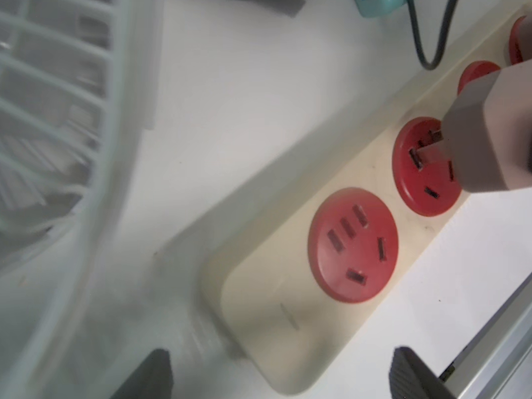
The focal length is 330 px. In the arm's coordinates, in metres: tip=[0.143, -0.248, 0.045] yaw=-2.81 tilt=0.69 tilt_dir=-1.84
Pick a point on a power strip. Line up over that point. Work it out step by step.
Power strip: at (268, 303)
Spot straight below the gripper: (267, 347)
Offset right in the picture: about 0.001 m
Offset up in the picture: about 0.011 m
Picture right, in the arm's axes = (cos(yaw), sin(yaw)) = (cos(-2.81), sin(-2.81)) = (-0.946, -0.326)
Picture up, in the arm's axes = (-sin(yaw), cos(yaw)) = (0.326, -0.946)
Move = offset right * picture right + offset up * picture up = 0.001 * (-0.946, -0.326) + 0.011 * (0.326, -0.946) = (0.003, -0.011) m
Target = tip + move = (0.143, -0.248) + (0.003, -0.011) = (0.146, -0.259) m
Length of the move = sqrt(0.003^2 + (-0.011)^2) = 0.011 m
Already lined up (within 0.02 m)? 0.011 < 0.02, so yes
